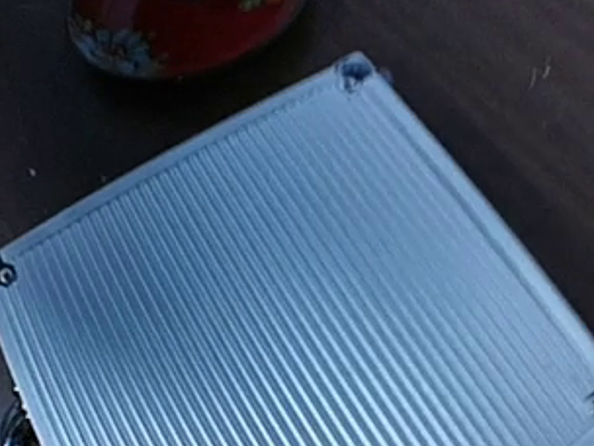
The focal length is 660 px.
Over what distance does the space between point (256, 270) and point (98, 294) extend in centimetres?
6.5

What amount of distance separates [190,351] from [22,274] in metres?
0.08

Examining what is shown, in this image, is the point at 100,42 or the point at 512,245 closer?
the point at 512,245

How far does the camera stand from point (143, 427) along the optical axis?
232 mm

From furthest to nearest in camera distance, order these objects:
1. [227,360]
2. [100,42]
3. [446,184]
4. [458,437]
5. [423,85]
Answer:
[100,42] → [423,85] → [446,184] → [227,360] → [458,437]

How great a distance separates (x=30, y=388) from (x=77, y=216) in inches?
2.98

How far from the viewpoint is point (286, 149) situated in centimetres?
28.0

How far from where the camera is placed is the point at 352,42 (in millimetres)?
390

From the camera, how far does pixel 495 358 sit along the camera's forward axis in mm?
231

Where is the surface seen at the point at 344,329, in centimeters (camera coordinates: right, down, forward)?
(1.8, 3.9, 24.2)

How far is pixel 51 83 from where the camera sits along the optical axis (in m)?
0.40

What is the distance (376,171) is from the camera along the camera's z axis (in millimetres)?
271

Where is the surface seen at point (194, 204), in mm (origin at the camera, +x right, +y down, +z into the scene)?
(-42, -8, 272)

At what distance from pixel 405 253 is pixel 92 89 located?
23.6cm

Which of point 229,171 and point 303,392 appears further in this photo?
point 229,171

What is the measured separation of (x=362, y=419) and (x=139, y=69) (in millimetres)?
247

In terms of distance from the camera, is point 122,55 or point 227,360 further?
point 122,55

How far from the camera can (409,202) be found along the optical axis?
0.26m

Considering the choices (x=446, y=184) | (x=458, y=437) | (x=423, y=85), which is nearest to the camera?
(x=458, y=437)

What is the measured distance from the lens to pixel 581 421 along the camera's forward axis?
8.54 inches

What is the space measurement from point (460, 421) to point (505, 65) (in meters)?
0.23

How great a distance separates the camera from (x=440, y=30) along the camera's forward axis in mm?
390

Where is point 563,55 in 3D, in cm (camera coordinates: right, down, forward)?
(16.2, -10.4, 37.6)
